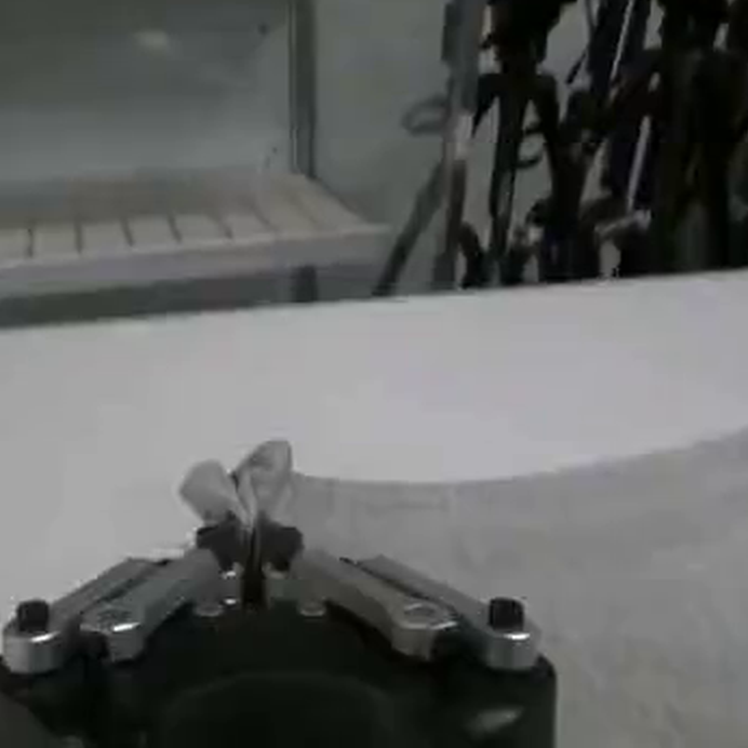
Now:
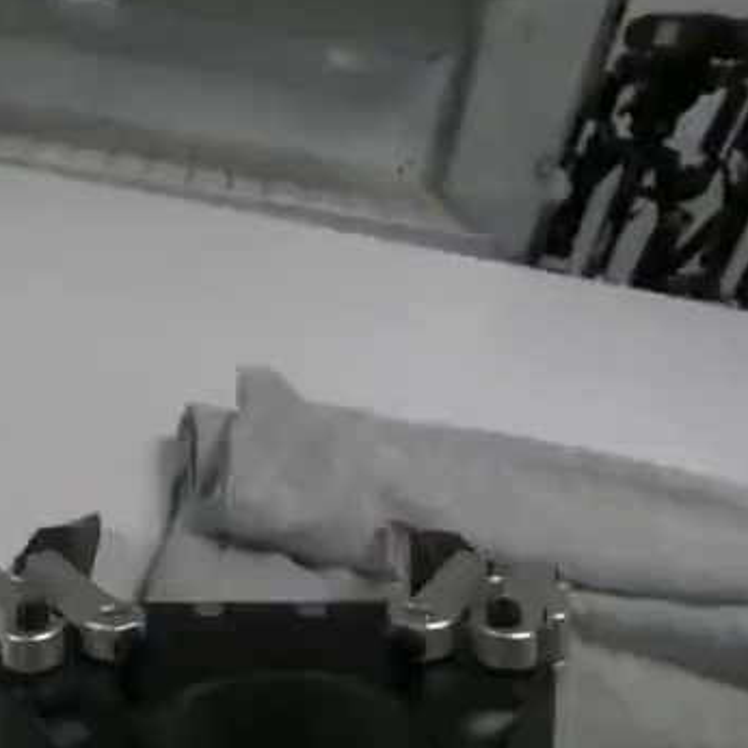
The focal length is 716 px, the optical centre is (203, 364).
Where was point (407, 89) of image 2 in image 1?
[246, 71]
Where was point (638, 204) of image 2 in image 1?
[533, 145]
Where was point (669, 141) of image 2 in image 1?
[542, 65]
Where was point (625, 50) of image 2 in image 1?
out of view
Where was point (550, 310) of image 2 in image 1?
[559, 363]
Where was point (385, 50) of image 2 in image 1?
[210, 33]
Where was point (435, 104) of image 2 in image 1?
[281, 80]
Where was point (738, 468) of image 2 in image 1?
out of view
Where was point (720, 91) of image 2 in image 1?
out of view
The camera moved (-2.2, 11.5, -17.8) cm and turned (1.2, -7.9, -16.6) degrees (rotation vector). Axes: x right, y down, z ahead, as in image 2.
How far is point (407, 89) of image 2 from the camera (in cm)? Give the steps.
Match in image 1: (246, 71)
Lens distortion: small
Corrected for the turn = (246, 71) rotated by (-1.2, 7.9, 16.6) degrees = (426, 120)
Parallax in y = 120 - 89 = 31 px
Pixels from centre = 120 - 364 = -244 px
Depth = (focal length · move down - pixels from centre · move ahead) / parallax = (716 · 11.5 - (-244) · (-17.8)) / 31 = (8234 - 4343.2) / 31 = 3890.8 / 31 = 125.5 cm
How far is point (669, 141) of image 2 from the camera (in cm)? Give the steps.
Match in image 1: (542, 65)
Lens distortion: small
Corrected for the turn = (542, 65) rotated by (-1.2, 7.9, 16.6) degrees = (746, 189)
Parallax in x = 746 - 669 = 77 px
Pixels from centre = 746 - 203 = 543 px
Depth = (focal length · move right - pixels from centre · move ahead) / parallax = (716 · (-2.2) - 543 · (-17.8)) / 77 = (-1575.2 - (-9665.4)) / 77 = 8090.2 / 77 = 105.1 cm
